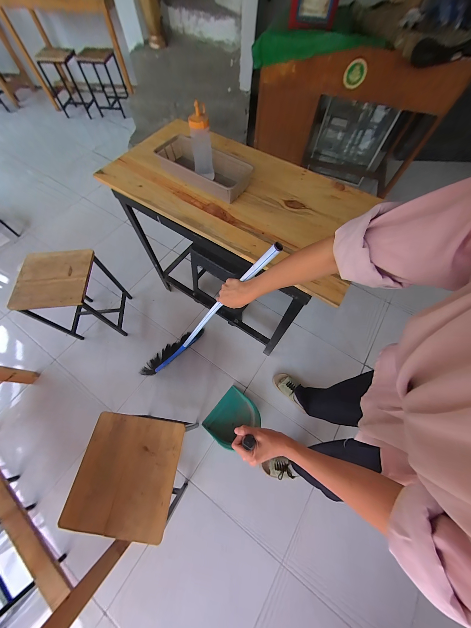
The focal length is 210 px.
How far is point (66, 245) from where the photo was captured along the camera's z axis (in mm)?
1619

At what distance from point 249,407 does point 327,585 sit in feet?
2.46

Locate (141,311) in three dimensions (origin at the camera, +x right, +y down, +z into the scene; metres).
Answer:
(-0.604, -0.016, 1.318)

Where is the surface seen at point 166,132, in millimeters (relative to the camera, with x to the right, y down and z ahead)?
(-297, -787, 890)

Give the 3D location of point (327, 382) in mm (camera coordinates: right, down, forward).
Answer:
(532, 398, 1189)

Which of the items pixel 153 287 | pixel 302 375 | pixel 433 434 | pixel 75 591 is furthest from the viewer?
pixel 153 287

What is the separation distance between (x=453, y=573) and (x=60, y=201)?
2503mm

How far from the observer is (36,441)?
3.326 feet

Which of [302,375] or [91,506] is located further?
[302,375]

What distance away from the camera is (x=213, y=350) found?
1191 millimetres

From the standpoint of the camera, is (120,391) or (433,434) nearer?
(433,434)

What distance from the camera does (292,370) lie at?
120.6 cm

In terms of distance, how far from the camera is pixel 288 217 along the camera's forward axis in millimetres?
686

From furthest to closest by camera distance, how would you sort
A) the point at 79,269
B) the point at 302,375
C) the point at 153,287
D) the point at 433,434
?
the point at 153,287 → the point at 302,375 → the point at 79,269 → the point at 433,434

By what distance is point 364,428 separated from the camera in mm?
421

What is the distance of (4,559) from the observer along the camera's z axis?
0.86 metres

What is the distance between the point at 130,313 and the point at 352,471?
1237 mm

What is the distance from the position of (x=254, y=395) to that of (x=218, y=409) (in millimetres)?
205

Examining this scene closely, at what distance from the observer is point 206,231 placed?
2.133 feet

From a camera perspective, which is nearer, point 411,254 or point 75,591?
point 411,254

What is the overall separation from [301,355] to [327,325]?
24.0 cm

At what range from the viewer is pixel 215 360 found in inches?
46.36

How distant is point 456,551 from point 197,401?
3.242 feet
